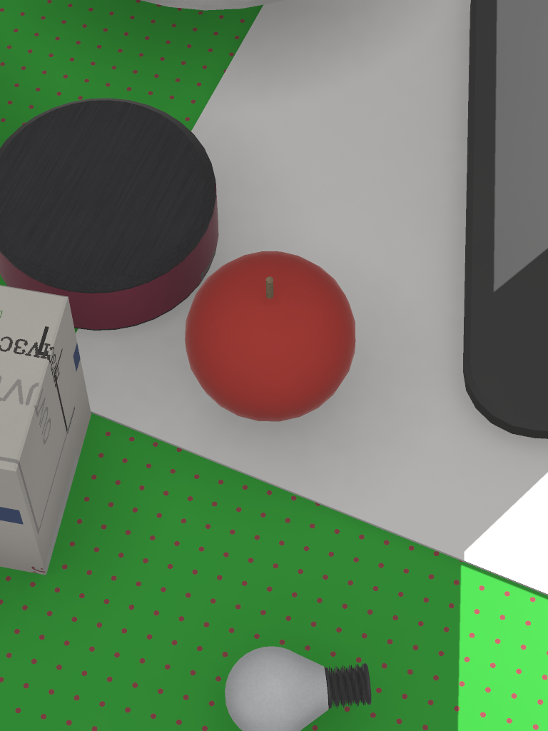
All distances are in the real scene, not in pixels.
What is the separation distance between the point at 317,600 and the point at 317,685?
45 millimetres

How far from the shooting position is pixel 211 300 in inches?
25.00

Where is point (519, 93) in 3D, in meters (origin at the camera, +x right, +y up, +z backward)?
(0.095, 0.105, -0.725)

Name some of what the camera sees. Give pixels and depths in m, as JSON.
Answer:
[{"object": "bulb", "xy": [289, 689], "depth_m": 0.591}]

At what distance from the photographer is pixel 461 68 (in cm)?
74.4

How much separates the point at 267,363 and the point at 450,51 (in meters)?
0.190

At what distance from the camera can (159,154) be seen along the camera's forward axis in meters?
0.682

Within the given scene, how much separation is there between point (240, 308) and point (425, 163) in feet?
0.429

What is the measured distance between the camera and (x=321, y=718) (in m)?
0.615

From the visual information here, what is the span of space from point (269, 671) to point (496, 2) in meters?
0.301

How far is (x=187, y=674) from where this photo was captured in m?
0.623

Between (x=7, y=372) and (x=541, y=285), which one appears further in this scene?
(x=541, y=285)

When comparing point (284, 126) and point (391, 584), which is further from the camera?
point (284, 126)

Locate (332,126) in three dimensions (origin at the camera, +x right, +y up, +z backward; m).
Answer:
(0.023, 0.093, -0.730)

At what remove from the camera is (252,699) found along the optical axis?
23.24 inches

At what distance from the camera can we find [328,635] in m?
0.629

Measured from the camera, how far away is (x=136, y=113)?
27.20 inches

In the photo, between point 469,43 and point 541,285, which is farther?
point 469,43
